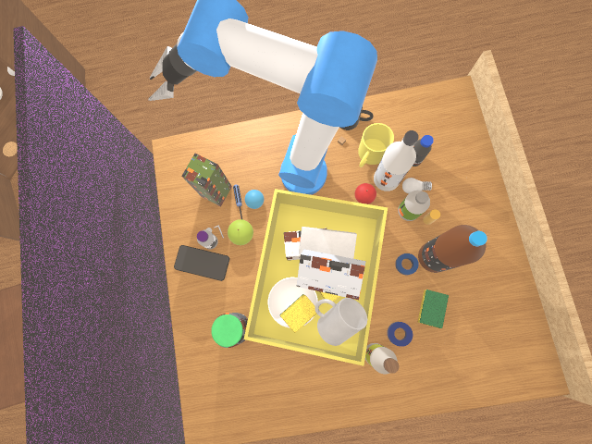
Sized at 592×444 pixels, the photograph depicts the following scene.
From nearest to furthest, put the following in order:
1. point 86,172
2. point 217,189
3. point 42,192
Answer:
point 42,192 < point 86,172 < point 217,189

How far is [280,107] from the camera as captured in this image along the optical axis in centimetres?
215.3

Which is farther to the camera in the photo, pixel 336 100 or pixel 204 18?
pixel 204 18

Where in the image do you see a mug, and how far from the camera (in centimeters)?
(376,141), 124.4 centimeters

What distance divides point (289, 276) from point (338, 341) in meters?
0.238

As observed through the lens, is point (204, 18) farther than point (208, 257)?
No

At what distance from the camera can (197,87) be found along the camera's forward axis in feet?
7.204

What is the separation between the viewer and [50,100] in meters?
0.799

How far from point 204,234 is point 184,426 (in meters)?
0.527

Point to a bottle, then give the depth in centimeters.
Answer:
[452, 249], 92.8 centimeters

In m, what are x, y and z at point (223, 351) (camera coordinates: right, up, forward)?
(-0.204, -0.364, 1.135)

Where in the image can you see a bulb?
(415,185)

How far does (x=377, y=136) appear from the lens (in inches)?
48.29

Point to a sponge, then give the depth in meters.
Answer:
[299, 313], 1.067 meters

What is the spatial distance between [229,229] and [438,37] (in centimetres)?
172.0

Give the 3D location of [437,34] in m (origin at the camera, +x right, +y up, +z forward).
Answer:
(0.736, 0.982, 2.207)

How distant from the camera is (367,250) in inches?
46.42

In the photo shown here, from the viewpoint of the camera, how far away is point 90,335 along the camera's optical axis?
2.594ft

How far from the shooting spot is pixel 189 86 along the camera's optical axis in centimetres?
219.9

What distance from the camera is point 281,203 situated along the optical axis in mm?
1211

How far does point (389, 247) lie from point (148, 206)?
0.743 meters
